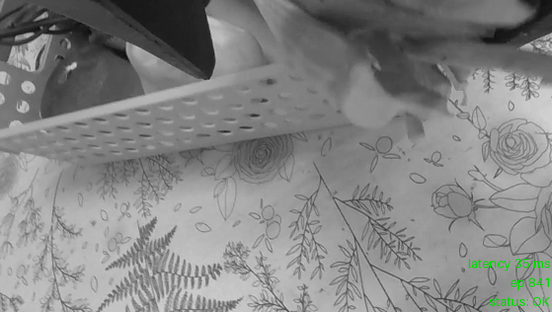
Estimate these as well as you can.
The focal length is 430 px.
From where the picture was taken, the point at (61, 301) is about 31.5 cm away.
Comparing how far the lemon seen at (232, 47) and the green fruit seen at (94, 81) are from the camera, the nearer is the lemon.
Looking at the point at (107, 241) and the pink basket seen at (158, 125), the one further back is the point at (107, 241).
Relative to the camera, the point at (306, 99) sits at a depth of 19.3 cm.
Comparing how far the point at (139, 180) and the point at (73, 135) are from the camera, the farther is the point at (139, 180).
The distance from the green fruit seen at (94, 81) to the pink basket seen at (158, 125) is 7.1 cm.
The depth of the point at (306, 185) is 23.8 cm.
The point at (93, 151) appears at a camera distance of 29.2 cm.
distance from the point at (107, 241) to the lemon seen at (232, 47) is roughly 16.4 cm
